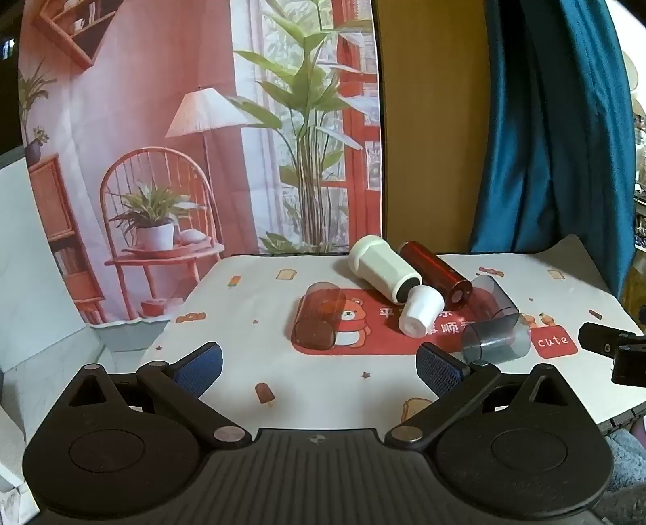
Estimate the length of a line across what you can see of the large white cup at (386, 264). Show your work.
Real span: about 7.3 cm
Edges: (370, 283), (396, 253)
Span in the image = sqrt((396 - 370)^2 + (283 - 253)^2) = 40 px
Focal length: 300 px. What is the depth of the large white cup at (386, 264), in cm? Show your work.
Depth = focal length * real span / span in the image = 300 * 7.3 / 40 = 54.8 cm
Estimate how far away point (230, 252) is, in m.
0.92
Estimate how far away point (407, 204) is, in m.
0.82
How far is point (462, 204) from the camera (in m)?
0.70
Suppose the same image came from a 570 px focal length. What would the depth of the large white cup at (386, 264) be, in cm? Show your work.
Depth = focal length * real span / span in the image = 570 * 7.3 / 40 = 104.0 cm
